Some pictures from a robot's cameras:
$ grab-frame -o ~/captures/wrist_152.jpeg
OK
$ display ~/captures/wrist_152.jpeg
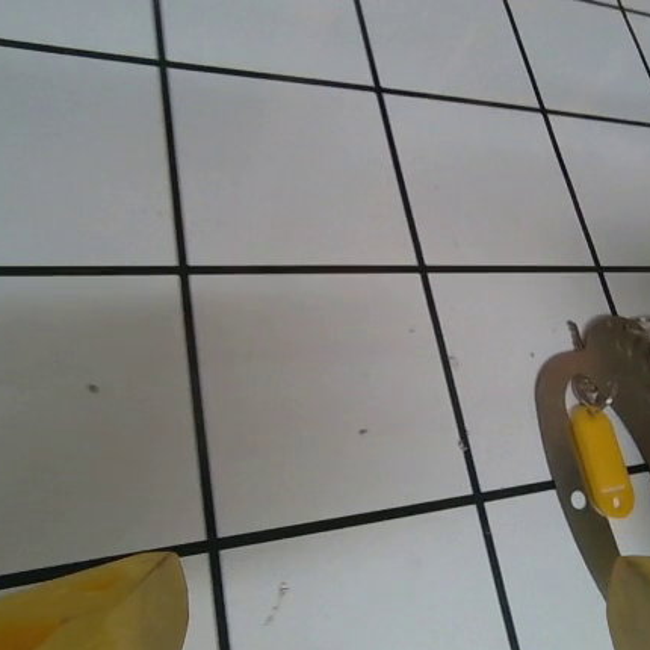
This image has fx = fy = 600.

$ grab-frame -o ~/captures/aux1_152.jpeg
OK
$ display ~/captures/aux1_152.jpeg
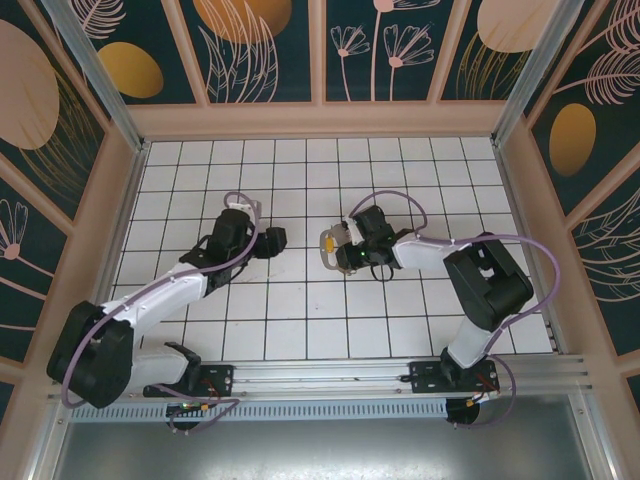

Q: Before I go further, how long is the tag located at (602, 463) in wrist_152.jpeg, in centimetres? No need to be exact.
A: 5 cm
